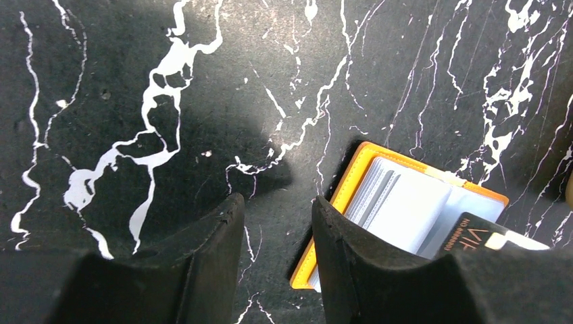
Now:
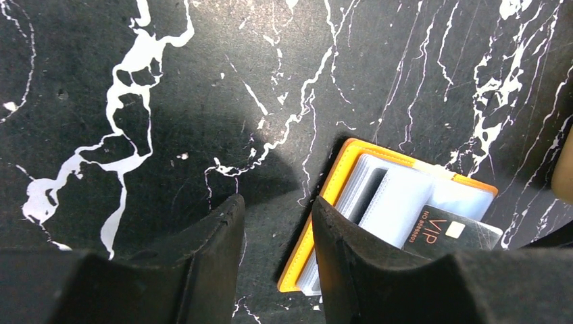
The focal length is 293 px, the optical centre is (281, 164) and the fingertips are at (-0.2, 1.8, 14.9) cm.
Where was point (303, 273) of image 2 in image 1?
[315, 270]
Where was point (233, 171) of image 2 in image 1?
[252, 169]
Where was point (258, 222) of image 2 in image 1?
[273, 220]
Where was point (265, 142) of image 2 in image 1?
[282, 143]
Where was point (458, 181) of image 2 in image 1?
[468, 189]
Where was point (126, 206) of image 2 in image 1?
[153, 198]
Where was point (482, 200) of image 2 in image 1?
[493, 209]
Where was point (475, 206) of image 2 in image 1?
[486, 215]
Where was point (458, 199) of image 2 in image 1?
[470, 206]
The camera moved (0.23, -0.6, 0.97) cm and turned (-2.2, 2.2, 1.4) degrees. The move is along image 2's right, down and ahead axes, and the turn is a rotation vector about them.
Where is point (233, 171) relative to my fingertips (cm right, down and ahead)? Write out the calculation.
In image 1: (252, 169)
Lens distortion: small
Corrected for the turn = (252, 169) rotated by (2.2, -2.2, -1.4) degrees = (241, 159)
Shift in y = 159 − 171 = -12 px
Pixels from centre = 159 − 164 = -5 px
Depth = (focal length × move down − pixels from centre × move ahead) ÷ shift = (293 × (-0.6) − (-5) × 0.97) ÷ (-12) = (-175.8 − (-4.85)) ÷ (-12) = -170.95 ÷ (-12) = 14.2 cm
Right of the camera = (x − centre x) × depth ÷ focal length = (233 − 281) × 14.2 ÷ 293 = -2.3 cm
Down from the camera = (y − centre y) × depth ÷ focal length = (171 − 164) × 14.2 ÷ 293 = 0.3 cm
From the fingertips = (right, down, depth) − fingertips = (-2.3, 0.3, 14.2) − (-0.2, 1.8, 14.9) = (-2.1, -1.5, -0.7) cm
Is that point where the fingertips would close? maybe
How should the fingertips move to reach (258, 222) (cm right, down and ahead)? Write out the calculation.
In image 1: (273, 220)
Lens distortion: small
Corrected for the turn = (273, 220) rotated by (2.2, -2.2, -1.4) degrees = (263, 209)
Shift in y = 209 − 222 = -13 px
Pixels from centre = 209 − 164 = 45 px
Depth = (focal length × move down − pixels from centre × move ahead) ÷ shift = (293 × (-0.6) − 45 × 0.97) ÷ (-13) = (-175.8 − 43.65) ÷ (-13) = -219.45 ÷ (-13) = 16.9 cm
Right of the camera = (x − centre x) × depth ÷ focal length = (258 − 281) × 16.9 ÷ 293 = -1.3 cm
Down from the camera = (y − centre y) × depth ÷ focal length = (222 − 164) × 16.9 ÷ 293 = 3.3 cm
From the fingertips = (right, down, depth) − fingertips = (-1.3, 3.3, 16.9) − (-0.2, 1.8, 14.9) = (-1.1, 1.5, 2.0) cm
Is that point where the fingertips would close? no
